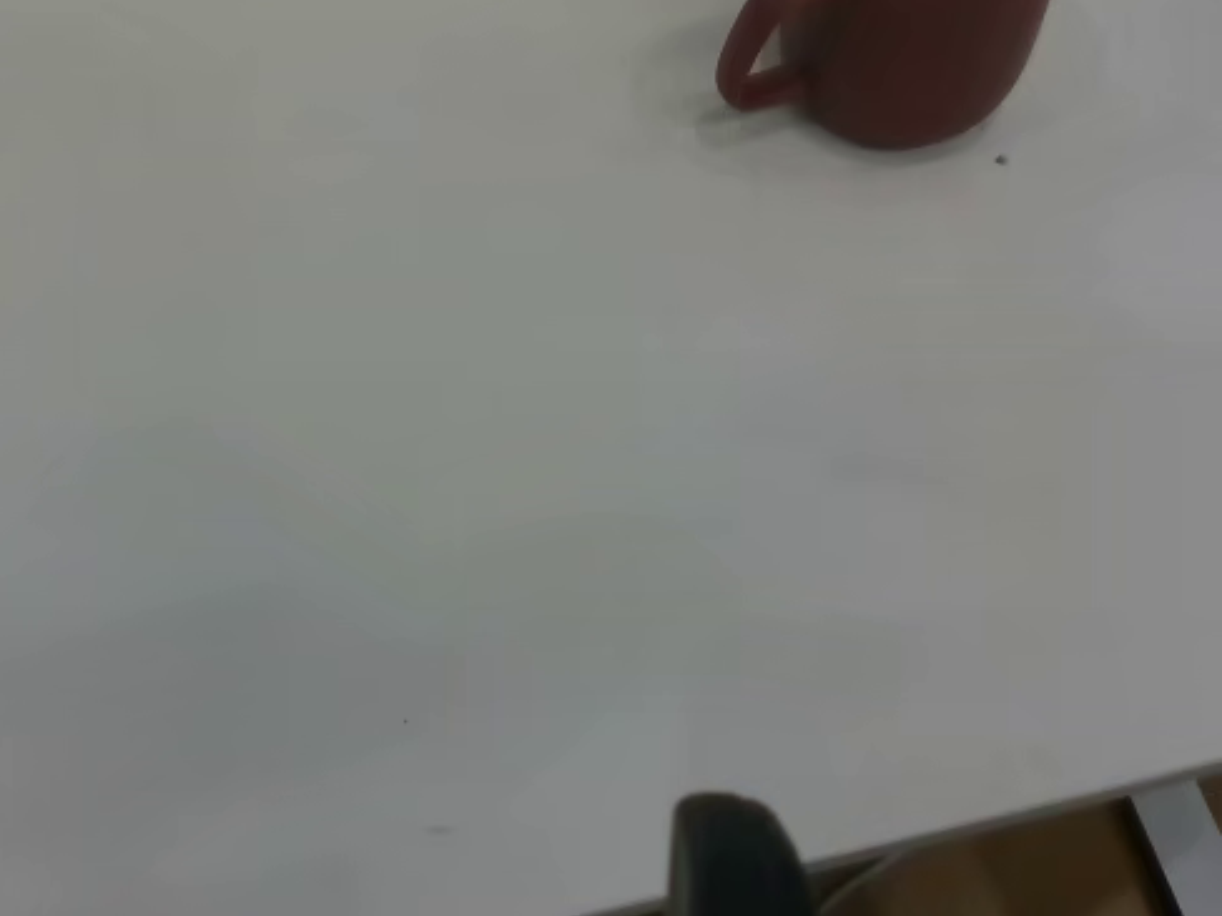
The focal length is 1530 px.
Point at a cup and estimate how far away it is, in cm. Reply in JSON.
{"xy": [907, 26], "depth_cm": 53.3}
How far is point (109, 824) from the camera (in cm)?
45.8
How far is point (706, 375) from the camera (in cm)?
54.0
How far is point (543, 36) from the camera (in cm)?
61.0
